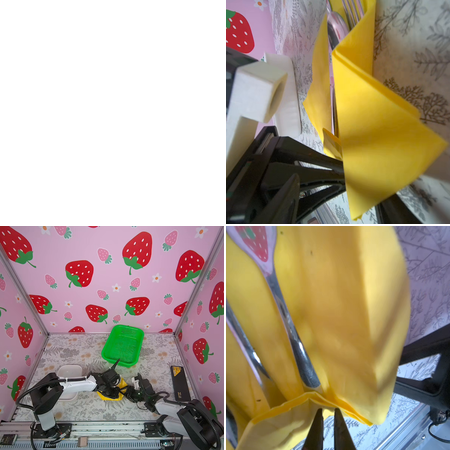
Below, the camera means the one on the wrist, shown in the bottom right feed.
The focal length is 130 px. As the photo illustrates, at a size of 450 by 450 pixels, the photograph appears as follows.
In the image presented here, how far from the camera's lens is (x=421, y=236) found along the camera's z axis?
4.35 inches

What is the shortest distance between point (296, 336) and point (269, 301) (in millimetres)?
22

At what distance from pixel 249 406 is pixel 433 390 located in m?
0.135

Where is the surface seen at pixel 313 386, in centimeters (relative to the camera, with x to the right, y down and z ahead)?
(-1.8, 3.3, 8.9)

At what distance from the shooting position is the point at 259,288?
61 mm

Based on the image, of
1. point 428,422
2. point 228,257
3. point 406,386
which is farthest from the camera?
point 428,422

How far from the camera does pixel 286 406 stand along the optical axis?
7.9 centimetres

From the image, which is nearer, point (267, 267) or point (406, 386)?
point (267, 267)

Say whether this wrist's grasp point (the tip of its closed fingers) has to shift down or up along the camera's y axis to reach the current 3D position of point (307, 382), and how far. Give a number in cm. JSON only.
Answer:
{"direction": "up", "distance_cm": 2.5}

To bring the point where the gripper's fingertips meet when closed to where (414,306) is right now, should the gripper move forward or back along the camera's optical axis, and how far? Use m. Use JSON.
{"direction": "forward", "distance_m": 0.039}

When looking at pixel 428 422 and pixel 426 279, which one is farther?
pixel 428 422

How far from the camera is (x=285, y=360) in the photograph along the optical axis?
0.076 meters

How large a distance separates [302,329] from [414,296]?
11.2 centimetres

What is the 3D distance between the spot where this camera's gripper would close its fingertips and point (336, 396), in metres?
0.014

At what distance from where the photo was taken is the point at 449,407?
105 mm

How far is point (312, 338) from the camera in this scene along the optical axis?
82mm

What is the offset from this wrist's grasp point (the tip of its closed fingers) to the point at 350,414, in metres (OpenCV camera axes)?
(0.017, 0.002, 0.006)

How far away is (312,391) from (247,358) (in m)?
0.047

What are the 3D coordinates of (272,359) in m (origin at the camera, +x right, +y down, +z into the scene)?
(-0.040, 0.012, 0.072)

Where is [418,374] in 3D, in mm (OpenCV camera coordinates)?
(107, 46, 173)

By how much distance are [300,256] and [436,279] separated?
13.9 centimetres

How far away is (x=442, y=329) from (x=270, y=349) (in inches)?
4.53

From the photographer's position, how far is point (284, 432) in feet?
0.258

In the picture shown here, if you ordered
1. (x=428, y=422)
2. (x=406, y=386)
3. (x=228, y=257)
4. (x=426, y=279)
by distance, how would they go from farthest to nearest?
(x=428, y=422)
(x=426, y=279)
(x=406, y=386)
(x=228, y=257)

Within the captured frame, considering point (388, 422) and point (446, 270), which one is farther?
point (388, 422)

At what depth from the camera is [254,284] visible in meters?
0.060

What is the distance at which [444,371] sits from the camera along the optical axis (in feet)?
0.313
